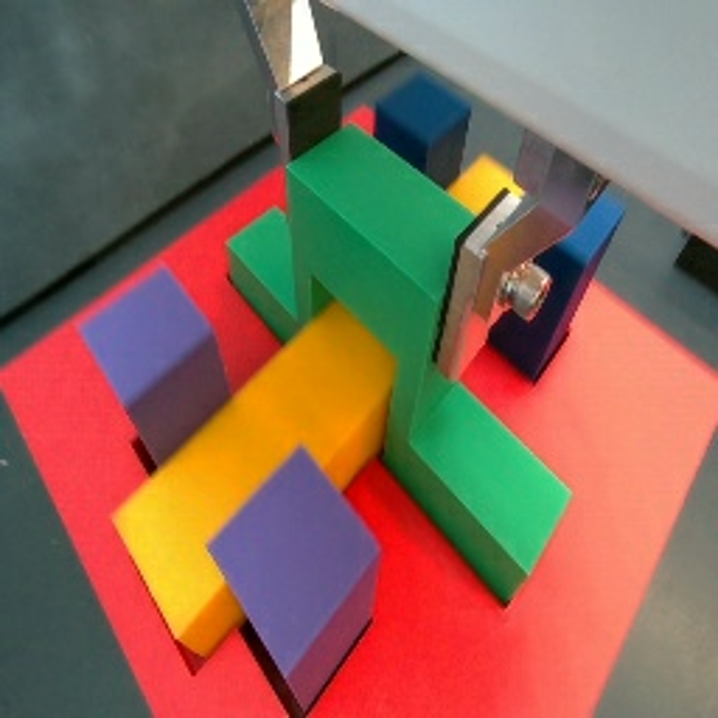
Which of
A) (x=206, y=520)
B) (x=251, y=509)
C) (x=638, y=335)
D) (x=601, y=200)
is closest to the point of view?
(x=251, y=509)

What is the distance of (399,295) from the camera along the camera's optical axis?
0.416 feet

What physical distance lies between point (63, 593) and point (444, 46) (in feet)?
0.76

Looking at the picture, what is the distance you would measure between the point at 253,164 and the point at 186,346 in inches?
9.64

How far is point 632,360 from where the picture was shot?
19.9 centimetres

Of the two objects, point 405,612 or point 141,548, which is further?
point 405,612

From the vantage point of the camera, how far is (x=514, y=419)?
184 millimetres

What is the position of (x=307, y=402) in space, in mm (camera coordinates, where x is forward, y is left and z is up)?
(156, 15, -11)

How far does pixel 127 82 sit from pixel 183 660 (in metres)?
0.28

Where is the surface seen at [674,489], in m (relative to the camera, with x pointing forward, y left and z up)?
(0.171, -0.128, -0.038)

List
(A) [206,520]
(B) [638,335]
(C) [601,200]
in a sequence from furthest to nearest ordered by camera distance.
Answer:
(B) [638,335] → (C) [601,200] → (A) [206,520]

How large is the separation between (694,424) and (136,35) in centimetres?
36.5

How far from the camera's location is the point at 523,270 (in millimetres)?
110

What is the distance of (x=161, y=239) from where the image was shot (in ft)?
1.01

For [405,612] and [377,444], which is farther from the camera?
[377,444]

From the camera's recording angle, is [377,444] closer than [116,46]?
Yes

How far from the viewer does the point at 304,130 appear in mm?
144

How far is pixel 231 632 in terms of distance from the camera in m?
0.15

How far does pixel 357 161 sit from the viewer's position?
148mm

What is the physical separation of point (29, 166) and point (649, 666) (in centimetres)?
39.0

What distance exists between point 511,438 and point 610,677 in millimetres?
99

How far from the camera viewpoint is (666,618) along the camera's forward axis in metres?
0.20

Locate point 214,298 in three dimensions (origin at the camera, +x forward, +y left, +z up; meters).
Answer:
(0.211, 0.065, 0.023)
